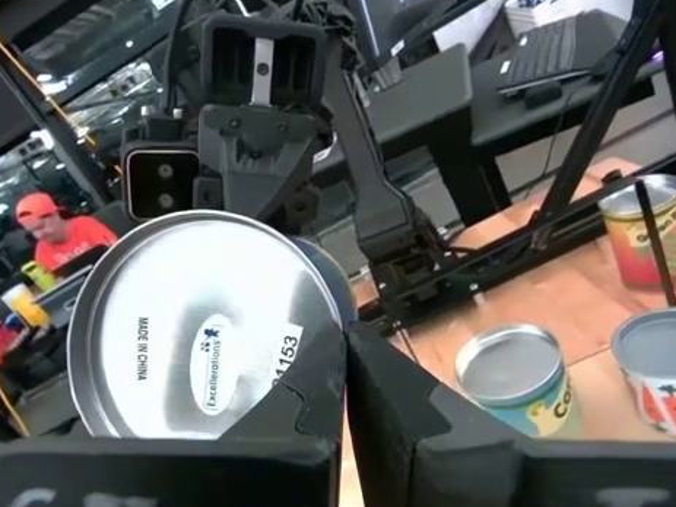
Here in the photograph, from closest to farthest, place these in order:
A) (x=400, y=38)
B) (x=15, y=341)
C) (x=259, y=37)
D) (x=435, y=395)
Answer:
(x=435, y=395), (x=259, y=37), (x=400, y=38), (x=15, y=341)

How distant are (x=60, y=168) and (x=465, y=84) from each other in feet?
10.101

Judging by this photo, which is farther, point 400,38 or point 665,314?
point 400,38

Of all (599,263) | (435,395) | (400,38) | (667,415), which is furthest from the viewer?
(400,38)

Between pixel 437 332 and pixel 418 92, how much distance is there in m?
0.733

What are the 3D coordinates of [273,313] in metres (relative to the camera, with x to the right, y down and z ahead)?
(-0.016, 0.015, 0.115)

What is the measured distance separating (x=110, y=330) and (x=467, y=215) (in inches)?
37.78

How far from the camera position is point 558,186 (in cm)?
59.6

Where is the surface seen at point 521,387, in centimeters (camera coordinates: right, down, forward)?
(11.1, 8.2, 29.6)

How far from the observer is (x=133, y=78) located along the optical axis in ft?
10.830

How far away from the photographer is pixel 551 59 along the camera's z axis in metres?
0.996

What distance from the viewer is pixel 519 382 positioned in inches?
11.84

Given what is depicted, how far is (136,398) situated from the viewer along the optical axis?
0.114m

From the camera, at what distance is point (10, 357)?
6.150 ft

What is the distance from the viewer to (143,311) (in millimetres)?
119

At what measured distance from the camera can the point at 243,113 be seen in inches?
9.43

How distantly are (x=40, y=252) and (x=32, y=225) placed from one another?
0.136 m

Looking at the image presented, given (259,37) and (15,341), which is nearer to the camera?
(259,37)

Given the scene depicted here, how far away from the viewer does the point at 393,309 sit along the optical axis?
0.635 m

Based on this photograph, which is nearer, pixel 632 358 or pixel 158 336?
pixel 158 336

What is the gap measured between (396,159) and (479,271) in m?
0.417

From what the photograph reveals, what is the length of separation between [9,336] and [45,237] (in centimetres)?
49.1

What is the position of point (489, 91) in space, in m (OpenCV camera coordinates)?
(0.334, -0.361, 1.086)
